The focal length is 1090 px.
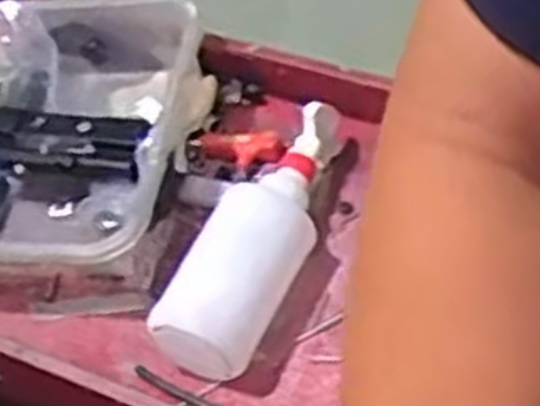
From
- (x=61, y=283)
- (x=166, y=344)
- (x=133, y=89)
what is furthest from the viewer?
(x=133, y=89)

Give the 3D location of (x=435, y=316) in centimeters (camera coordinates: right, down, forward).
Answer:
(4.9, 3.3, 31.8)

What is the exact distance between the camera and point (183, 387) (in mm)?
859

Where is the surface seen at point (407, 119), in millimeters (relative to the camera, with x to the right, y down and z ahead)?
(41, -25, 325)

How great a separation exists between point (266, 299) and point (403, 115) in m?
0.526

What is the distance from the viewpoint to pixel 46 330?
889mm

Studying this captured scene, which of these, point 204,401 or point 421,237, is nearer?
point 421,237

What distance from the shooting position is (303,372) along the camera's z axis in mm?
822

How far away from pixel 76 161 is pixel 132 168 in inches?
2.11

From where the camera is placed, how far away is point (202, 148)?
3.191 ft

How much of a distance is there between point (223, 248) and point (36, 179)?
0.211m

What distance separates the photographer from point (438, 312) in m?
0.318

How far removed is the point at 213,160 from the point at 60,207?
13.8cm

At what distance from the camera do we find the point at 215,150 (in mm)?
976

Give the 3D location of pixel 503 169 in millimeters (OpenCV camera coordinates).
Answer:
(67, -10, 312)

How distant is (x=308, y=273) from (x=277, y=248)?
0.113ft

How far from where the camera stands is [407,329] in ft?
1.050

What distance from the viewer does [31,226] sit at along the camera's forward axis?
97.9 centimetres

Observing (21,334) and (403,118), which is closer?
(403,118)

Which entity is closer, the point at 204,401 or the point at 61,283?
the point at 204,401

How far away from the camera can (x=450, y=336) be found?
319mm

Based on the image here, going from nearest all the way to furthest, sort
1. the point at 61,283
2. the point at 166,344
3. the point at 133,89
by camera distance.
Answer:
1. the point at 166,344
2. the point at 61,283
3. the point at 133,89

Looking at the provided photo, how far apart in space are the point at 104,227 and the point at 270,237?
165 millimetres
